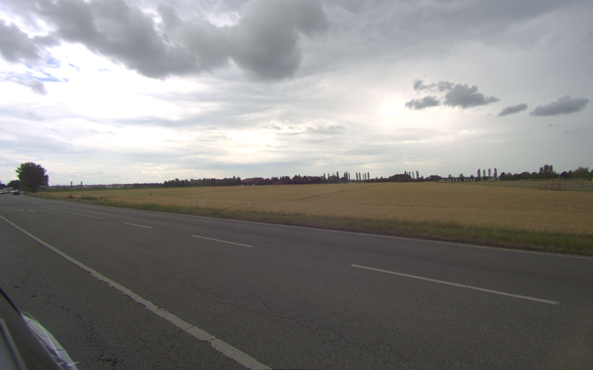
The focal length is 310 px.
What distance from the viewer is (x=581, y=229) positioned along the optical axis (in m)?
9.80

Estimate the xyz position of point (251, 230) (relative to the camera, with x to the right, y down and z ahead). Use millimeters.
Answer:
(-1461, 1661, 11276)

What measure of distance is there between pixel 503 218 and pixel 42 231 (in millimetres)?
18221

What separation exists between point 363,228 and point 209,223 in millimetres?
6951

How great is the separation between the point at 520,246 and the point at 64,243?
12.1 meters

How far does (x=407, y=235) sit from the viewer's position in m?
9.45

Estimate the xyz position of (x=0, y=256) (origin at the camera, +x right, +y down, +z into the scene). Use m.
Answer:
(-6.63, 1.60, 7.00)

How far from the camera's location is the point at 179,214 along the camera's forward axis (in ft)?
61.6

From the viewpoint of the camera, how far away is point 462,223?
11.9m

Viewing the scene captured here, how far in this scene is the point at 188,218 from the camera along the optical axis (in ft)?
53.6

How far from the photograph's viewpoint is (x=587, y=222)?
1153cm

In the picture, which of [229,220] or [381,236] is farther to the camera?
[229,220]

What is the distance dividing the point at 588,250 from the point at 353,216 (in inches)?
359

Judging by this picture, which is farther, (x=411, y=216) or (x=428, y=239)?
(x=411, y=216)

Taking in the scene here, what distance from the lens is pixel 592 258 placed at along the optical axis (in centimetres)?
635

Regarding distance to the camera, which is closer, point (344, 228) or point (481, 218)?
point (344, 228)

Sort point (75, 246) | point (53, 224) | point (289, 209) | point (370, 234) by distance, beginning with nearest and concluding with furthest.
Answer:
point (75, 246)
point (370, 234)
point (53, 224)
point (289, 209)

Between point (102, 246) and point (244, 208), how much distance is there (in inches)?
585

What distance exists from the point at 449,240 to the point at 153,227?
34.7ft

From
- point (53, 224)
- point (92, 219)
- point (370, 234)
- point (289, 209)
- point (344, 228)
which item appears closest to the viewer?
point (370, 234)

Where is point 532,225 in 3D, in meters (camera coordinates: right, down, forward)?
(8.53, 1.43, 10.92)

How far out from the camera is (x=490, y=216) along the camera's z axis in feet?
44.6

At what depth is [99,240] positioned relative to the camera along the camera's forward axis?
9.22m
